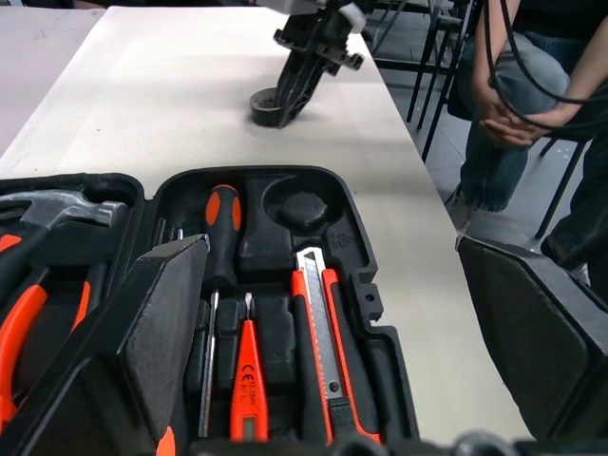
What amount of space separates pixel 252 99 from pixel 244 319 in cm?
23.8

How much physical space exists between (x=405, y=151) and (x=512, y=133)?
544 millimetres

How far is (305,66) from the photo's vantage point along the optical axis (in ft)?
1.123

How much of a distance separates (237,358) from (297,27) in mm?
283

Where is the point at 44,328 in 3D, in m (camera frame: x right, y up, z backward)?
(-0.139, -0.053, -0.199)

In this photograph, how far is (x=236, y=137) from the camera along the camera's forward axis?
0.340 meters

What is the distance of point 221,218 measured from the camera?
250 millimetres

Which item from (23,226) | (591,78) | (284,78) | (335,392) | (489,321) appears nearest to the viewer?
(489,321)

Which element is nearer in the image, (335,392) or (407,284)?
(335,392)

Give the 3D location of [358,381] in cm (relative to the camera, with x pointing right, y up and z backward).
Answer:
(2.8, -7.6, -18.7)

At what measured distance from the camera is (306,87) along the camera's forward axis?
0.356 metres

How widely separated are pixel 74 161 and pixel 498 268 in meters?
0.328

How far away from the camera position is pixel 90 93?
0.383 m

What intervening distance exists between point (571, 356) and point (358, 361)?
0.143 metres

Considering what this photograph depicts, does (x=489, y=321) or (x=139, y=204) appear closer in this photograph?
(x=489, y=321)

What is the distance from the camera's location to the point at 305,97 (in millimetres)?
365

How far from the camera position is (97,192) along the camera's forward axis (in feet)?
0.878

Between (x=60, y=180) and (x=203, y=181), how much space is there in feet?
0.326

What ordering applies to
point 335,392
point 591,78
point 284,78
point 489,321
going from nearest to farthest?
point 489,321 → point 335,392 → point 284,78 → point 591,78

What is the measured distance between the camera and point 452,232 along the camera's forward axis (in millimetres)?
280

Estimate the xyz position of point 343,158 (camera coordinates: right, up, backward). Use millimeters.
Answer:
(36, 63, -334)

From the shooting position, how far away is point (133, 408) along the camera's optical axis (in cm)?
6.3
